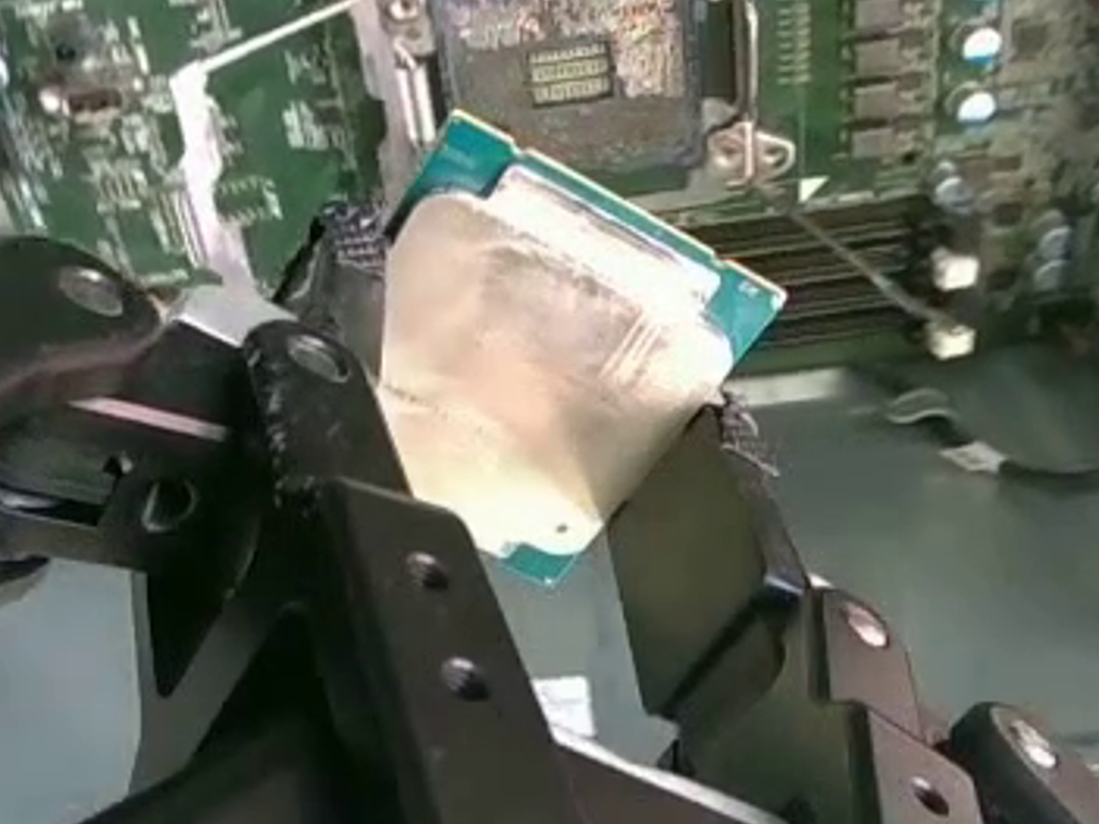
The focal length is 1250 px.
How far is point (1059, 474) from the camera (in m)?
0.288
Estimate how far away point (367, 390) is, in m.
0.114
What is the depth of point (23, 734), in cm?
27.0
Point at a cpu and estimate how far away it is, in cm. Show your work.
Pixel: (540, 339)
Opposite edges: (383, 276), (668, 439)
Apparent size = √((668 - 383)² + (439 - 276)²) = 328 px
Physical size ≈ 4.0 cm
Distance = focal length × physical size / apparent size = 1250 × 4.0 / 328 = 15.2 cm
